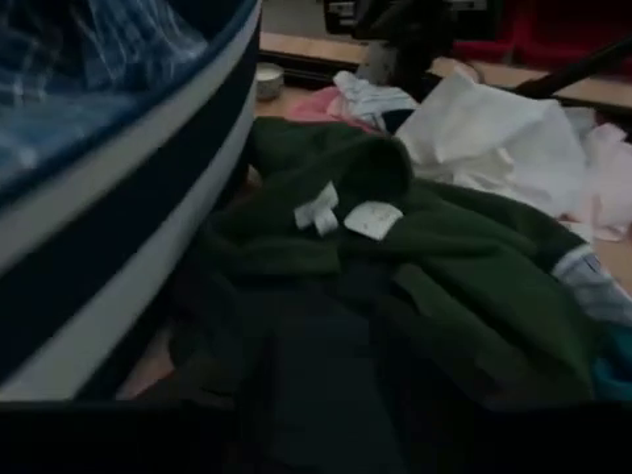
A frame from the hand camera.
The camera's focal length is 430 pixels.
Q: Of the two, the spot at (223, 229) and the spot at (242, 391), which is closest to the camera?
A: The spot at (242, 391)
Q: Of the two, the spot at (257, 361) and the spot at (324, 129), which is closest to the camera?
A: The spot at (257, 361)
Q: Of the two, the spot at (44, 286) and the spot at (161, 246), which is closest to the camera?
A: The spot at (44, 286)
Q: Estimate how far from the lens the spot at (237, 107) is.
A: 32.4 cm
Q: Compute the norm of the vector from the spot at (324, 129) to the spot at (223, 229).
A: 17.1 cm
